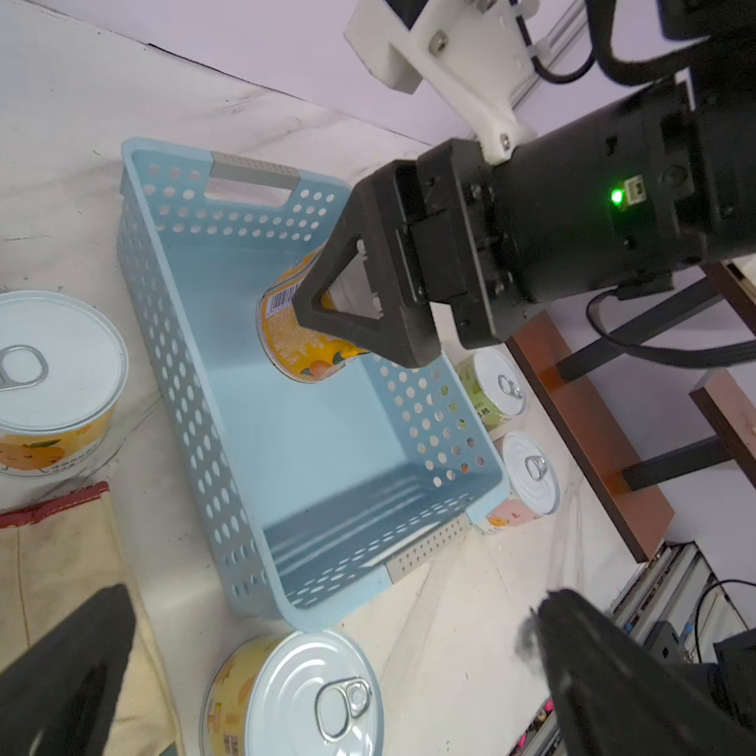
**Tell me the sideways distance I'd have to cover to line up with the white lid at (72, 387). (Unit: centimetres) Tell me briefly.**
Probably 13 cm left.

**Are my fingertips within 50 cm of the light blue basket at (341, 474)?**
yes

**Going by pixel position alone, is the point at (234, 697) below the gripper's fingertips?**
Yes.

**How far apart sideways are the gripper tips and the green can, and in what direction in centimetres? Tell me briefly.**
Looks like 15 cm right.

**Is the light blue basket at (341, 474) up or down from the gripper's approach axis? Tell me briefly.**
It's down in the gripper's frame.

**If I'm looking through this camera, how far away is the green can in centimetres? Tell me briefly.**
43 cm, roughly.

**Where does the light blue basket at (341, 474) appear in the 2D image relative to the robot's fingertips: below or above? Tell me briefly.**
In the 2D image, the light blue basket at (341, 474) is above the robot's fingertips.

